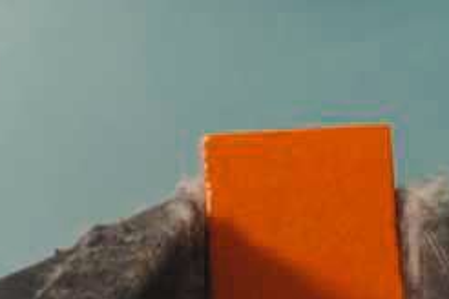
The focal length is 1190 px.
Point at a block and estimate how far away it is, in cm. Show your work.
Pixel: (303, 226)
Edge pixels: (209, 227), (395, 216)
Size in pixels = sqrt((395 - 209)^2 + (227 - 216)^2) = 186 px
Physical size: about 2.4 cm
Depth = focal length * physical size / size in pixels = 1190 * 2.4 / 186 = 15.4 cm
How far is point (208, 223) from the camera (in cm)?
15.6
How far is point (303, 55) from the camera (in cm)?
35.7
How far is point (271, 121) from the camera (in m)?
0.356
